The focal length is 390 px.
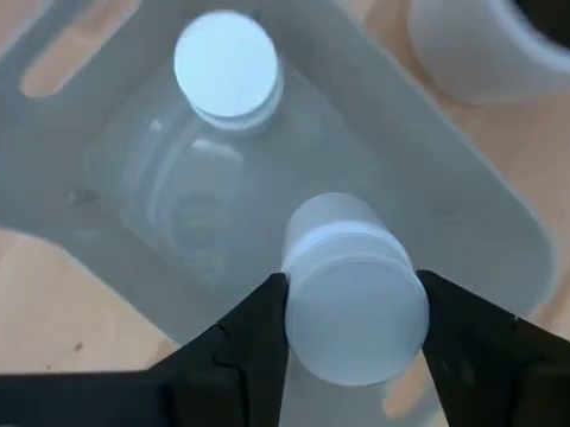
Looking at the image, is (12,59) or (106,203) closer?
(12,59)

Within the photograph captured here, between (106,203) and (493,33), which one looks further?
(106,203)

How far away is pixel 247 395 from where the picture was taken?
63 mm

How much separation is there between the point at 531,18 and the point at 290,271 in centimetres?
13.3

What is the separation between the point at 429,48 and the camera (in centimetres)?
18.7

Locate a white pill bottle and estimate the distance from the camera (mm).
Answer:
(352, 297), 92 mm

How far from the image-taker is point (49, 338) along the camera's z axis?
21.5cm

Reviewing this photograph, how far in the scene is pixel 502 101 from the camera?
0.641 ft

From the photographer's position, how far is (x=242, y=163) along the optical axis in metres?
0.208

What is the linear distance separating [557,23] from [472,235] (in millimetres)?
96

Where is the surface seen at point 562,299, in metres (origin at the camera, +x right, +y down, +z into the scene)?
(0.171, 0.053, 0.223)

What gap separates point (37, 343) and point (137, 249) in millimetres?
79

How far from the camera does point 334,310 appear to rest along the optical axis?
3.66 inches

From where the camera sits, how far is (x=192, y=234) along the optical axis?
0.693 feet

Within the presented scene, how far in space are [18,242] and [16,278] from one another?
0.76 inches

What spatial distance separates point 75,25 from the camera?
0.201 m

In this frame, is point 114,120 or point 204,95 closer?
point 204,95

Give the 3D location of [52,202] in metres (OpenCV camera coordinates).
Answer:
(-0.101, -0.005, 0.175)
